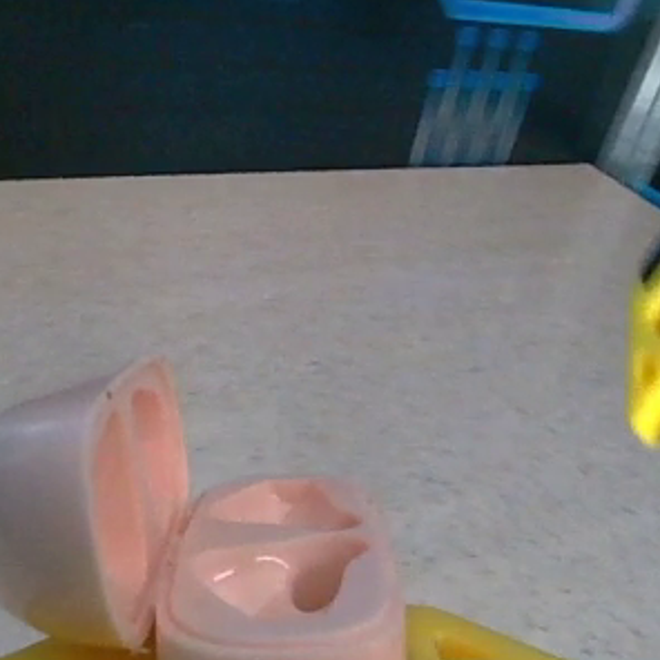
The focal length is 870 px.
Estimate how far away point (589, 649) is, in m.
0.384
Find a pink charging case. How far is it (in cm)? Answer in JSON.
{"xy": [259, 587], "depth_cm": 7.2}
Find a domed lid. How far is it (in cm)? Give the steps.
Location: (76, 480)
Edge pixels: (73, 389), (73, 638)
Size in pixels = 638 - 389 = 249 px
Physical size ≈ 2.0 cm
Depth = focal length * physical size / size in pixels = 870 * 2.0 / 249 = 7.0 cm
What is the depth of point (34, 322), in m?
0.503
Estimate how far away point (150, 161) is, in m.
0.690
